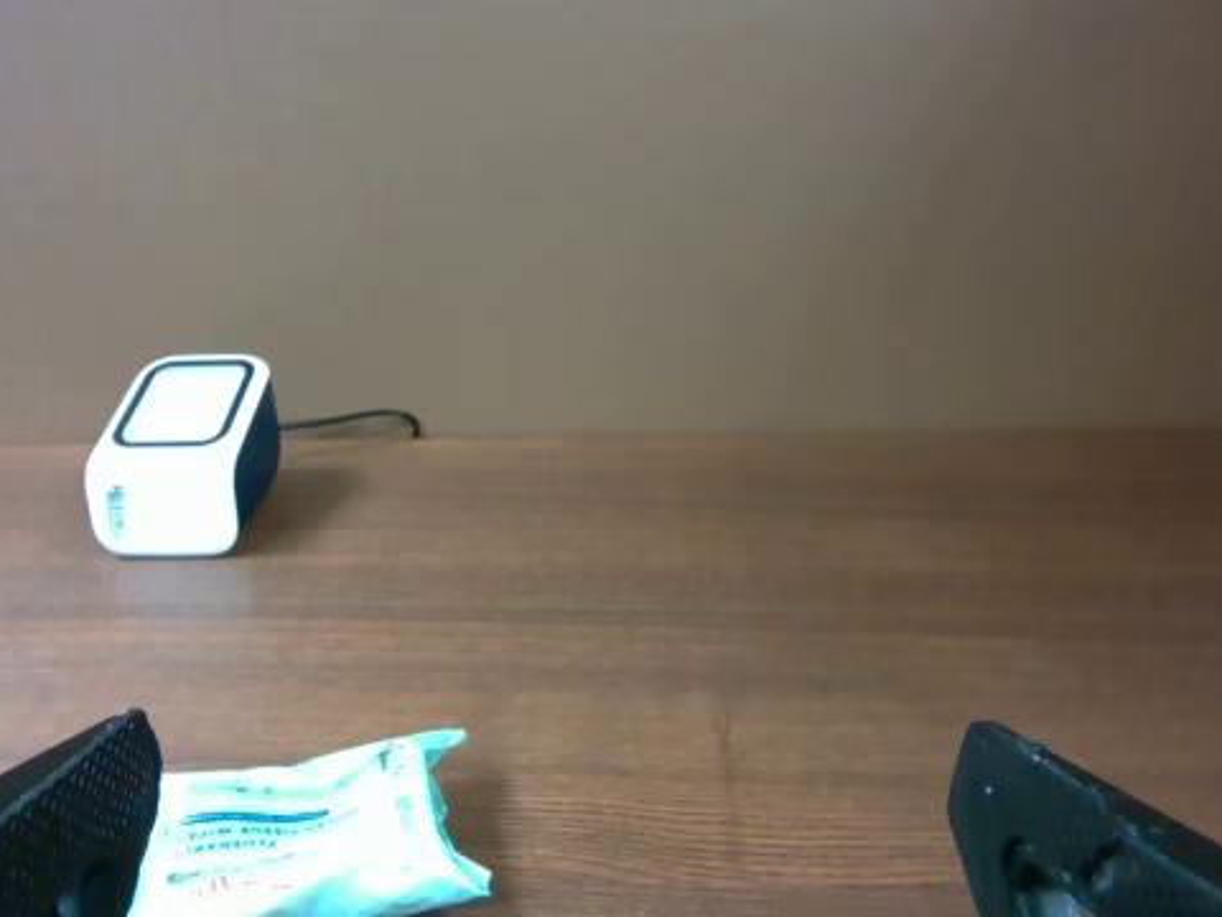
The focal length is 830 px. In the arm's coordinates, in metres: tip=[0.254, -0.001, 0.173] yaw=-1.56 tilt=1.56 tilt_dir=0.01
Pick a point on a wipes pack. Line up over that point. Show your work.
Wipes pack: pixel (311, 839)
Where the gripper would land: below the picture
Error right in the picture: about -0.085 m
Error up in the picture: about 0.120 m
Picture right, in the arm's axes = (cos(yaw), sin(yaw)) = (cos(-1.56), sin(-1.56)) = (0.011, -1.000)
Picture up, in the arm's axes = (-sin(yaw), cos(yaw)) = (1.000, 0.011)
Move = error right * picture right + error up * picture up = -0.085 * (0.011, -1.000) + 0.120 * (1.000, 0.011) = (0.119, 0.086) m
New position = tip + move = (0.254, -0.001) + (0.119, 0.086) = (0.373, 0.085) m
Distance to move = sqrt(0.119^2 + 0.086^2) = 0.147 m
Lined up already (within 0.02 m)? 0.147 >= 0.02, so no
